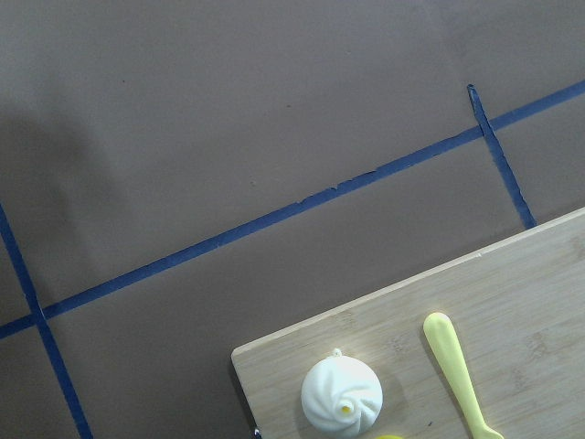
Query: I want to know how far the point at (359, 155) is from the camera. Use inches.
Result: Close to 14.0 inches.
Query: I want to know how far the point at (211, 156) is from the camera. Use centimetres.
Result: Around 35.9 centimetres.
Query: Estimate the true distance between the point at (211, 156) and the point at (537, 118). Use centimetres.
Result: Approximately 27.4 centimetres.
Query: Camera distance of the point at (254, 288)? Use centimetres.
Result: 35.3 centimetres from the camera.
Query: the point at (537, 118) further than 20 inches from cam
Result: No.
